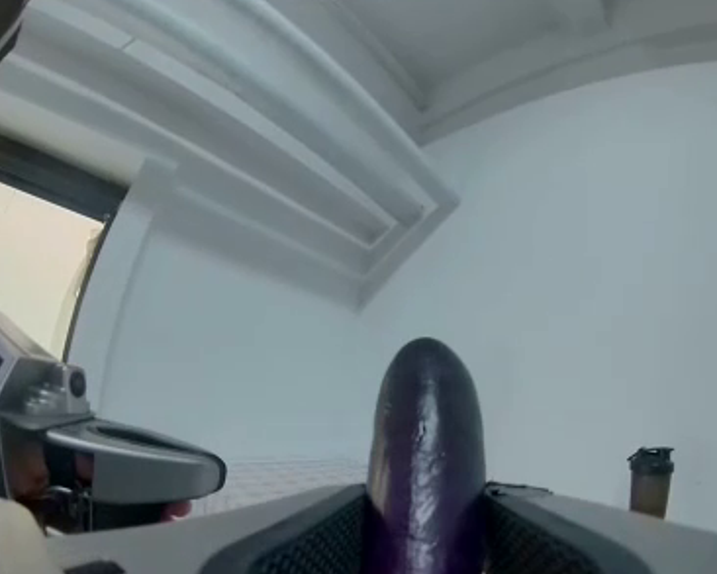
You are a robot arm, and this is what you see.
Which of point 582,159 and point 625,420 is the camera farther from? point 582,159
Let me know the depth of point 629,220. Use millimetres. 674
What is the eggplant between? The two dark gripper fingers
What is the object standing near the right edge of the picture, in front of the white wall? It is a shaker-style bottle with a dark lid.
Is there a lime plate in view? No, there is no lime plate in view.
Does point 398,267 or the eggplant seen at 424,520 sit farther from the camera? point 398,267
